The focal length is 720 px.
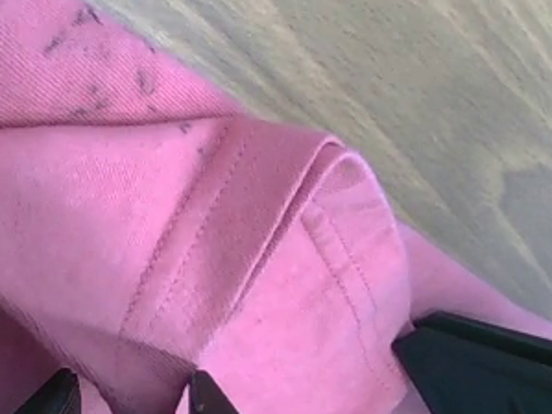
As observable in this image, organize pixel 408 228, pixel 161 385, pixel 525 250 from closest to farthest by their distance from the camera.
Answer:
pixel 161 385, pixel 408 228, pixel 525 250

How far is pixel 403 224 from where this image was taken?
217 millimetres

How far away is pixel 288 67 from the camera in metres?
0.18

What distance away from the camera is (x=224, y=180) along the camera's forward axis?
0.15 metres

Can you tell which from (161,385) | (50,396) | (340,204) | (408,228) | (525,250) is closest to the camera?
(50,396)

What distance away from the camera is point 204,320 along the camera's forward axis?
0.484ft

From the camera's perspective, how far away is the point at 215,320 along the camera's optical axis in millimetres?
148

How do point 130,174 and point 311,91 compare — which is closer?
point 130,174

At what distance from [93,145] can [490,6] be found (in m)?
0.14

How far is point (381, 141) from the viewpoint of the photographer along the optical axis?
0.688ft

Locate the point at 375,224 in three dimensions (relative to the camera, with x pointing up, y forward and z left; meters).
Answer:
(-0.005, 0.187, -0.024)

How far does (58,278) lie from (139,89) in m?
0.04

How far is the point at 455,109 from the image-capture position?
0.751 feet

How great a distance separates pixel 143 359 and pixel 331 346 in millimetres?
74

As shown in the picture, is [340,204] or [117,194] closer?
[117,194]

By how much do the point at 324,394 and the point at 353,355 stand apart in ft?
0.05

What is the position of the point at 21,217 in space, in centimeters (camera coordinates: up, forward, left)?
(-0.1, 11.9, 4.3)

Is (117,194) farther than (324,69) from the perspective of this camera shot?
No

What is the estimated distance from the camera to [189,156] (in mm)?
147

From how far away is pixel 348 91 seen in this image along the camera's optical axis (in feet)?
0.64

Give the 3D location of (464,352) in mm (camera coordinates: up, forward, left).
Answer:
(-43, 219, -55)

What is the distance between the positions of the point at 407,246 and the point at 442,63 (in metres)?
0.05

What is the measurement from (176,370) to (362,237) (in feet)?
0.21
